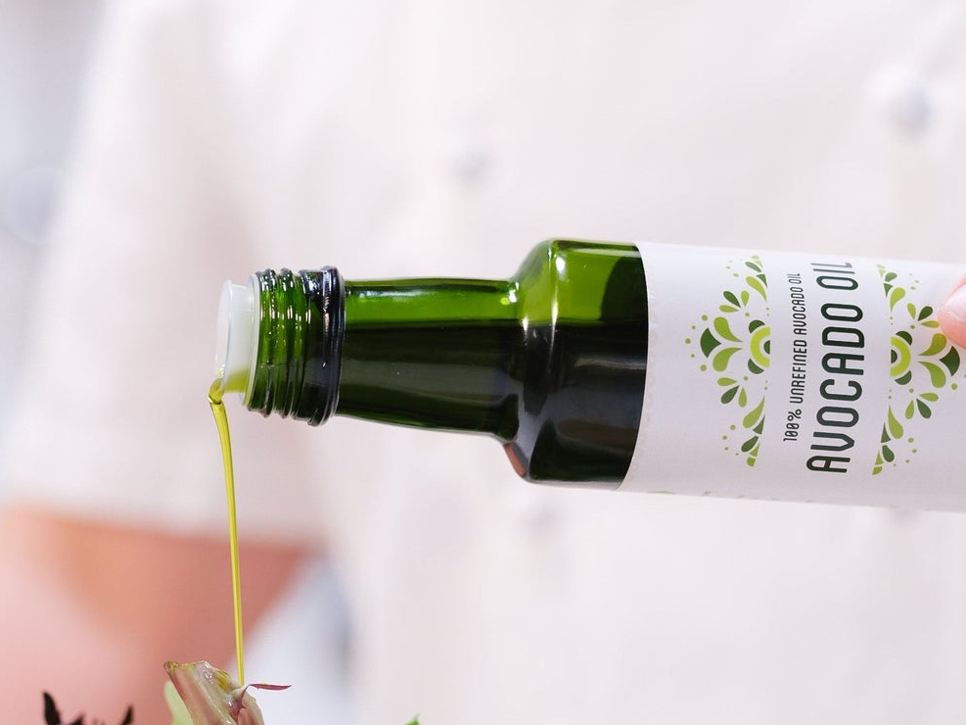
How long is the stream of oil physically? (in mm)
69 millimeters
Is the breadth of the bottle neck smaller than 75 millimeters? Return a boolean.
True
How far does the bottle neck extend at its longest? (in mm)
58 millimeters
